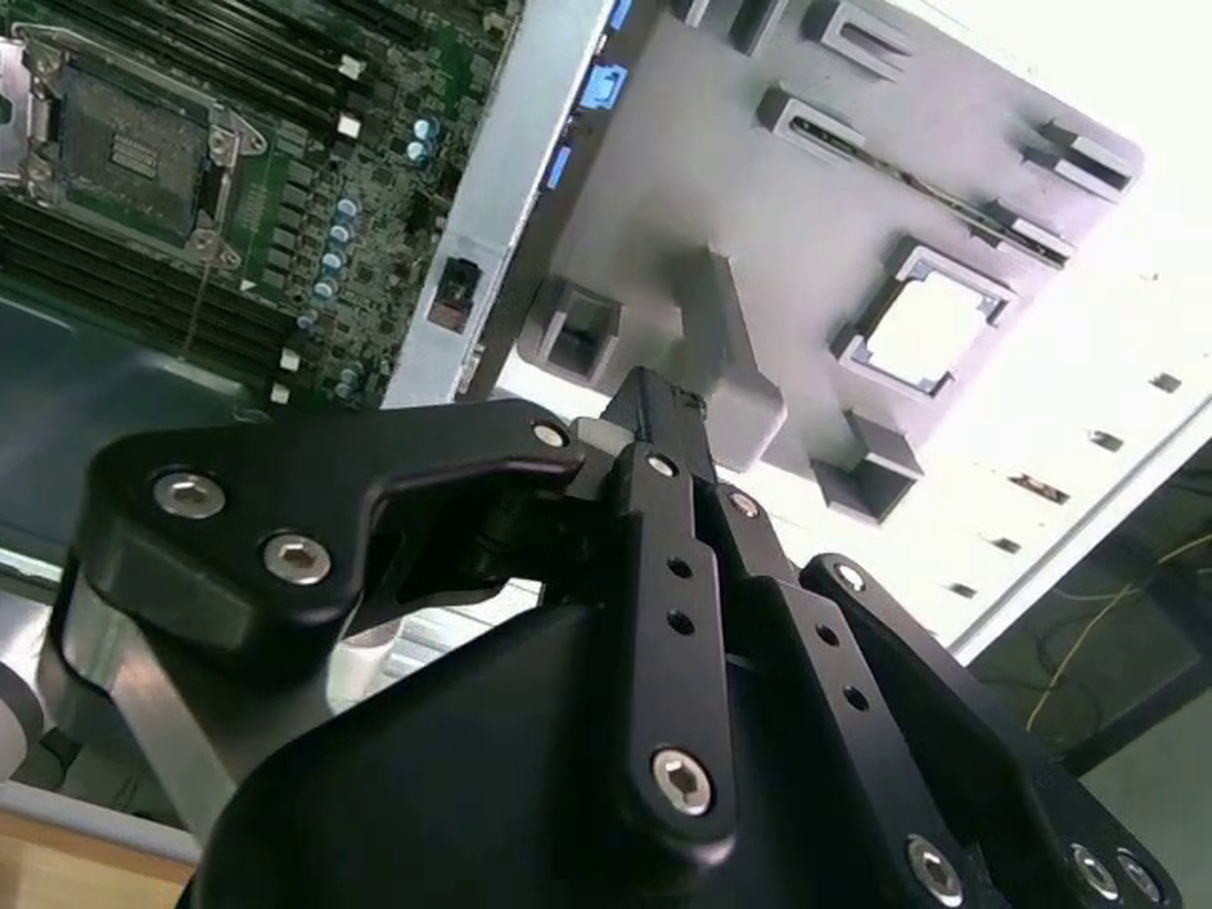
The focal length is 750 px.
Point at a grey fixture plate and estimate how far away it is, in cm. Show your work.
Location: (688, 175)
Edges: (612, 120), (998, 341)
Size in the image = √((998 − 612)² + (341 − 120)²) = 445 px
Actual size ≈ 21.3 cm
Depth = focal length × actual size ÷ size in the image = 750 × 21.3 ÷ 445 = 35.9 cm
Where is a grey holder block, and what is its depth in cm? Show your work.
Location: (868, 491)
Edges: (837, 510), (894, 432)
Size in the image = √((894 − 837)² + (510 − 432)²) = 97 px
Actual size ≈ 5.0 cm
Depth = focal length × actual size ÷ size in the image = 750 × 5.0 ÷ 97 = 38.7 cm
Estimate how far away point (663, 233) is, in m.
0.344
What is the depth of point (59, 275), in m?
0.350
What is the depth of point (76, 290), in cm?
35.4
